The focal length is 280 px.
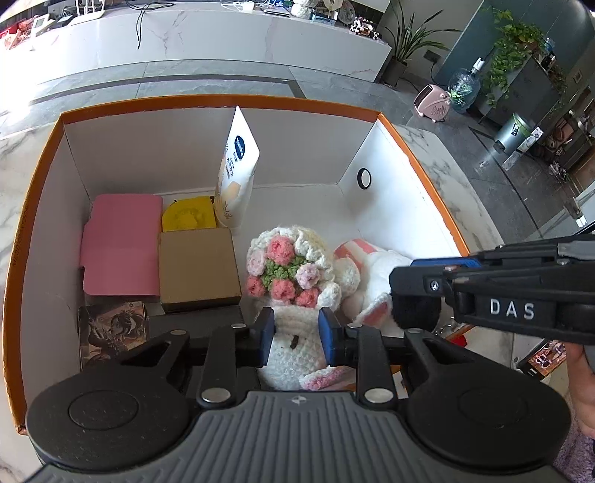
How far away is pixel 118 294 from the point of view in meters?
0.176

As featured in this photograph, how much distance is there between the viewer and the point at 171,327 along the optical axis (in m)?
0.171

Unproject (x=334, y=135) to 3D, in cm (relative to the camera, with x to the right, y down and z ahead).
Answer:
(3.7, -11.2, 25.7)

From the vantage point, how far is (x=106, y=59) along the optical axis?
921 mm

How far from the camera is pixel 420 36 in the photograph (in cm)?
126.9

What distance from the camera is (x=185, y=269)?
7.17 inches

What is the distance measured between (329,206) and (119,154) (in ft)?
0.743

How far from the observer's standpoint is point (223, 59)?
120.8cm

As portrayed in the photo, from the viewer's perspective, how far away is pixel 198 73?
1088 millimetres

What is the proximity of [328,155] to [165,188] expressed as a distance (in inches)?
6.82

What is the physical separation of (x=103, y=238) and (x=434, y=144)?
58.7 cm

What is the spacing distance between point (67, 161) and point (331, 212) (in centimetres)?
27.2

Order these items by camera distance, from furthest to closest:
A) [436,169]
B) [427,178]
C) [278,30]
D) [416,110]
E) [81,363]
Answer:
[416,110]
[278,30]
[436,169]
[427,178]
[81,363]

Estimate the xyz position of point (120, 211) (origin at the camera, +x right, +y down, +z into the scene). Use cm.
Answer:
(-15.6, -3.3, 20.9)

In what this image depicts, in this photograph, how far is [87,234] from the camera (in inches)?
7.45

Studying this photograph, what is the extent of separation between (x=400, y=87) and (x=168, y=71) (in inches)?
62.49

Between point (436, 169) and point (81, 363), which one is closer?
point (81, 363)

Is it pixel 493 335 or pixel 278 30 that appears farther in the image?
pixel 278 30

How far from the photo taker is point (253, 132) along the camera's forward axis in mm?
227

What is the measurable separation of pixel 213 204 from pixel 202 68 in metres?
1.284

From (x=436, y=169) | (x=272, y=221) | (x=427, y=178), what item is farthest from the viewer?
(x=436, y=169)

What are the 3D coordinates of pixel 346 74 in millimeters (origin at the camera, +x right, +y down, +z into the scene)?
(314, -1105, 1493)

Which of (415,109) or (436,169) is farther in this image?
(415,109)
